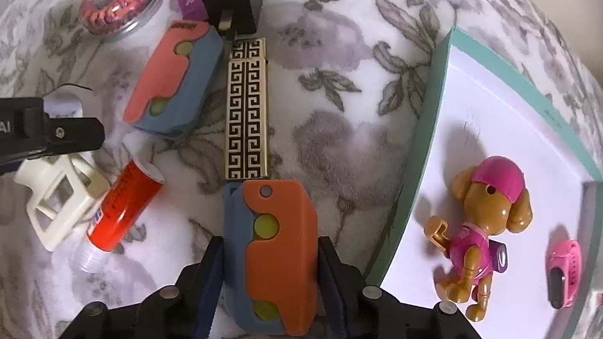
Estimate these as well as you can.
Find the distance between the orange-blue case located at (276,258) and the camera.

About 4.0 in.

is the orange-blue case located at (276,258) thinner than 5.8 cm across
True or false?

True.

